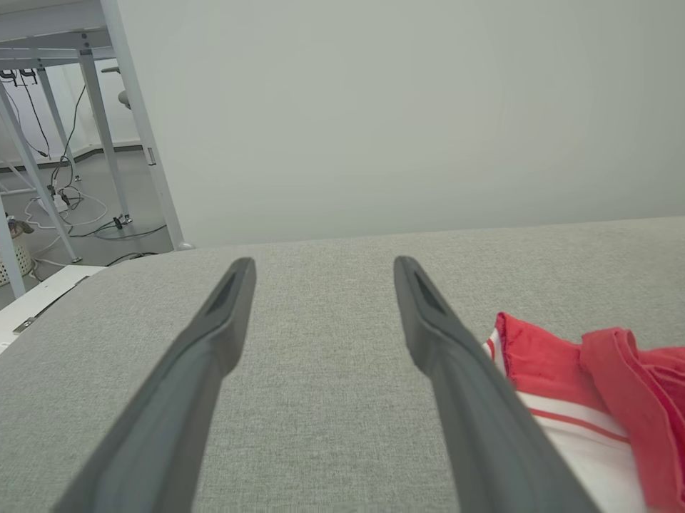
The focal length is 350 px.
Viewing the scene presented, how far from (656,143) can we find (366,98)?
21.40 inches

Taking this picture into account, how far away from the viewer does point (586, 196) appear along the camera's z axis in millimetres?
714

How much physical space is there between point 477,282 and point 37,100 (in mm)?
2878

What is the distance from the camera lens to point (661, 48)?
0.578 meters

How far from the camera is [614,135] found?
2.139ft

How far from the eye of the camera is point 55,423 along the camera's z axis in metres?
0.245

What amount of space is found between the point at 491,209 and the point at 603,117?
240mm

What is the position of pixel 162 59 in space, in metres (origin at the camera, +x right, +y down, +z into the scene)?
(-0.314, -0.347, 0.566)

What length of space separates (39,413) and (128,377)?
0.070m

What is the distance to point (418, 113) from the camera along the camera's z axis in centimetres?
62.4

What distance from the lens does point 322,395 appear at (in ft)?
0.847

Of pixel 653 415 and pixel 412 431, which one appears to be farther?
pixel 412 431

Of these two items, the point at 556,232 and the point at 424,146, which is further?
the point at 424,146

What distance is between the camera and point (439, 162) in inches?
26.43

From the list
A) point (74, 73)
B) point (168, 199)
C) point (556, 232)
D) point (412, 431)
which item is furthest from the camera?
point (74, 73)

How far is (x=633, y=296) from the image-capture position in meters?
0.338

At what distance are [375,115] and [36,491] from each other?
2.103ft

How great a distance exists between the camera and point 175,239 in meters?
0.756

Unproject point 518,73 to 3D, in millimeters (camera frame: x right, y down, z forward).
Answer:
(296, -309, 595)

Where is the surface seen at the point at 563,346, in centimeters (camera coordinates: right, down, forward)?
(14.4, 5.9, 23.9)

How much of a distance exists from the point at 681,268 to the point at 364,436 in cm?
38.0

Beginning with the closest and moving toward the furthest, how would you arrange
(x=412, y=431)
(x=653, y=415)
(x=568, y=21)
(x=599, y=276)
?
1. (x=653, y=415)
2. (x=412, y=431)
3. (x=599, y=276)
4. (x=568, y=21)

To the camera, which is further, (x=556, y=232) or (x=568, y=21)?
(x=568, y=21)
